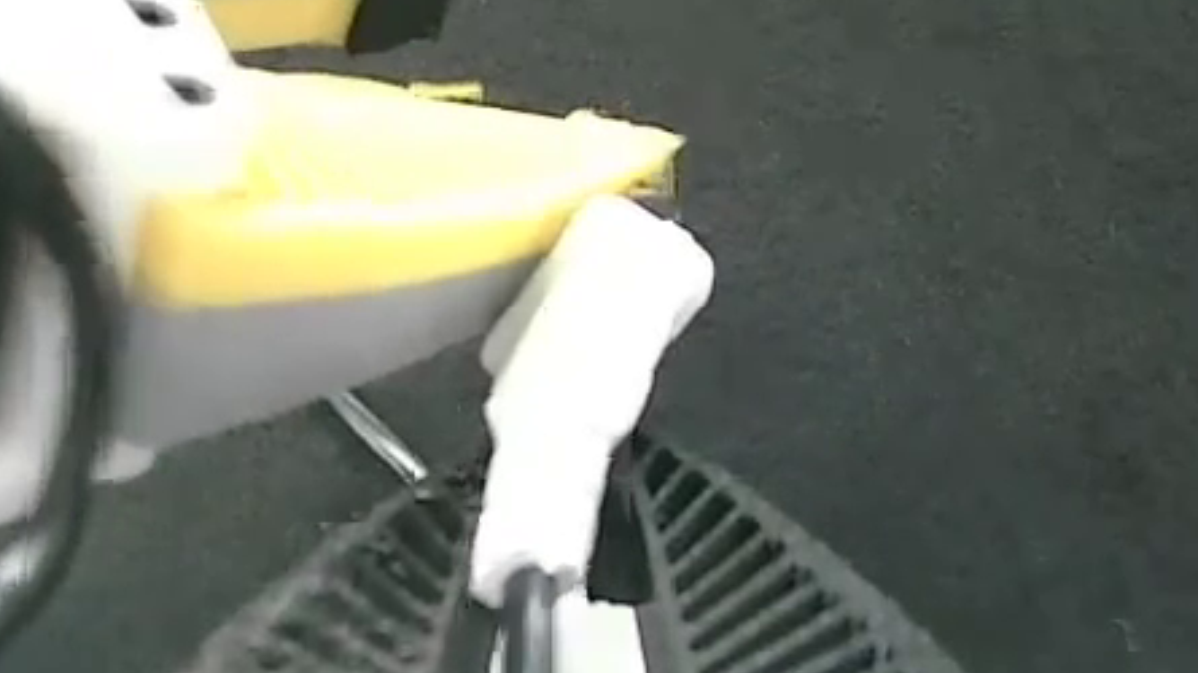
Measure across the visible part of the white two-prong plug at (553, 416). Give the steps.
Actual size ≈ 3.7 cm
Edge pixels: (474, 593), (646, 210)
Apparent size = sqrt((646 - 474)^2 + (593 - 210)^2) = 420 px
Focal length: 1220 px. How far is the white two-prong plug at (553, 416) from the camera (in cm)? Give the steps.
Depth = focal length * actual size / apparent size = 1220 * 3.7 / 420 = 10.7 cm
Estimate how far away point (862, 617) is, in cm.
9.6
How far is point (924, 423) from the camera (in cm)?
20.6
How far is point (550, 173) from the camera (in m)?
0.12
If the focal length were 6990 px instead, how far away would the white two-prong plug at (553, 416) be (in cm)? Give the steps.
Depth = focal length * actual size / apparent size = 6990 * 3.7 / 420 = 61.6 cm
